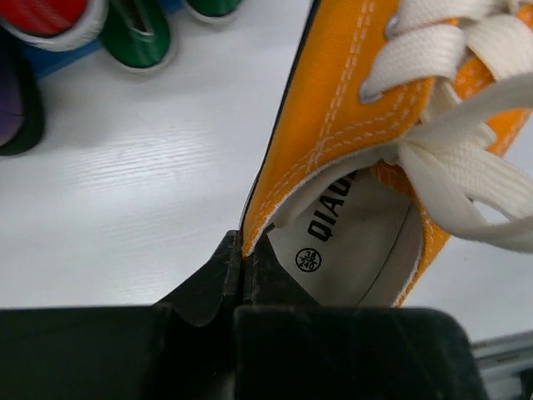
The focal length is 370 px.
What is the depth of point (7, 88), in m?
0.303
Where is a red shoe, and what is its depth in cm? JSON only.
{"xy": [51, 6], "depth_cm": 18.8}
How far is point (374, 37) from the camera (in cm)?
9.6
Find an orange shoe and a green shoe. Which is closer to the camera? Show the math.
Orange shoe: pixel (418, 76), depth ≈ 8.8 cm
Green shoe: pixel (138, 37), depth ≈ 29.6 cm
Comparison: 8.8 < 29.6
Closer: orange shoe
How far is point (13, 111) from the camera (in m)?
0.308
